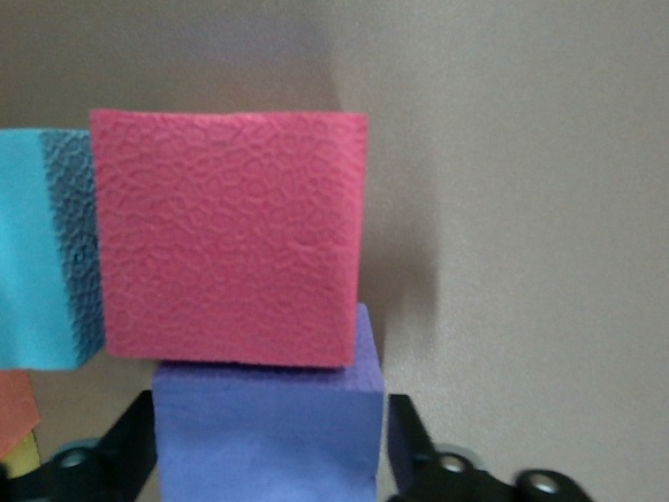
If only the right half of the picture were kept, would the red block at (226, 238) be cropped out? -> yes
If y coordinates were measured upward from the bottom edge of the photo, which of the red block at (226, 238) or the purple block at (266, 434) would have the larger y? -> the red block
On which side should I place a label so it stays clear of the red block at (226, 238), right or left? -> right
